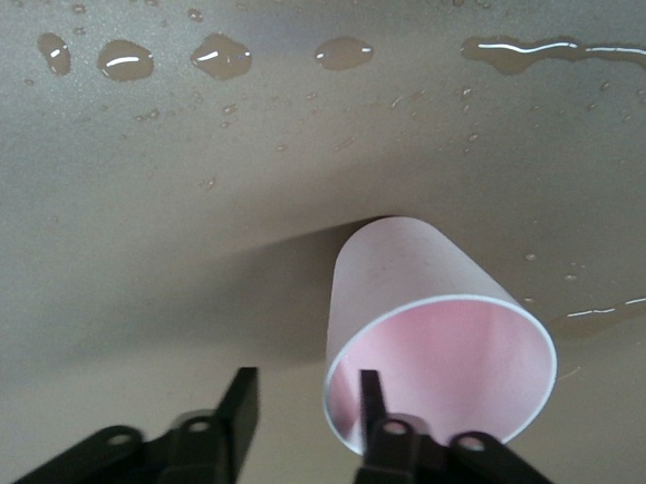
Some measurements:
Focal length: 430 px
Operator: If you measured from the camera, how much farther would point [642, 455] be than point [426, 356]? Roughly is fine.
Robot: 0.11 m
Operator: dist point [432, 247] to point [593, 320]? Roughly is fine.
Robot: 0.14 m
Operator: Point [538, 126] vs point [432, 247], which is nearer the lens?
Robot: point [432, 247]
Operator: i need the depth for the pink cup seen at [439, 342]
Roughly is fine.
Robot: 0.18 m
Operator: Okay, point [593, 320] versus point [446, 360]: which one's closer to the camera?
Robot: point [446, 360]
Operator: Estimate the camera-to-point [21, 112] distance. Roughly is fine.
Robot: 0.17 m
